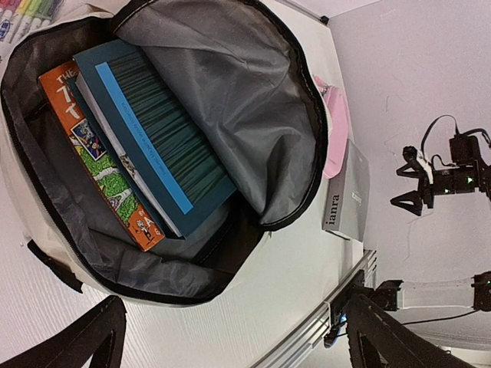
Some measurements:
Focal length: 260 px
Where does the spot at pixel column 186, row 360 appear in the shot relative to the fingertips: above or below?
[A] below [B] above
[A] below
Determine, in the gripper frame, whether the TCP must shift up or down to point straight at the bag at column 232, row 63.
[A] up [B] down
[A] up
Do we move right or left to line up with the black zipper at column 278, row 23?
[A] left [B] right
[B] right
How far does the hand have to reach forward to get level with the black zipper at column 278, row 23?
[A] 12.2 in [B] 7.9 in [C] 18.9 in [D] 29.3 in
[B] 7.9 in
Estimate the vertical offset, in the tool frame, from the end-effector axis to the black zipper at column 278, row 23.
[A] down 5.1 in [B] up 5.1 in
[B] up 5.1 in
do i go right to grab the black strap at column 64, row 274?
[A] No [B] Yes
[A] No
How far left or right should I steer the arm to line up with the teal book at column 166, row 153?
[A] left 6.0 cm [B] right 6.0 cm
[A] left 6.0 cm
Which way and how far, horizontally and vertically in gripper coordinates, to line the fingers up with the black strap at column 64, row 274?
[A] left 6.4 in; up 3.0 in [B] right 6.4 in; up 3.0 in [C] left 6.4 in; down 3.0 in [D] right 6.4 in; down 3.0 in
[C] left 6.4 in; down 3.0 in
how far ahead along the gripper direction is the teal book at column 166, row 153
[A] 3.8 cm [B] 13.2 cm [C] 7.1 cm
[B] 13.2 cm
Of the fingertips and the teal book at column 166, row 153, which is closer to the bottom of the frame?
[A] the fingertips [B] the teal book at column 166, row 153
[A] the fingertips
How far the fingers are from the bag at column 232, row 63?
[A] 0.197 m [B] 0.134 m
[A] 0.197 m
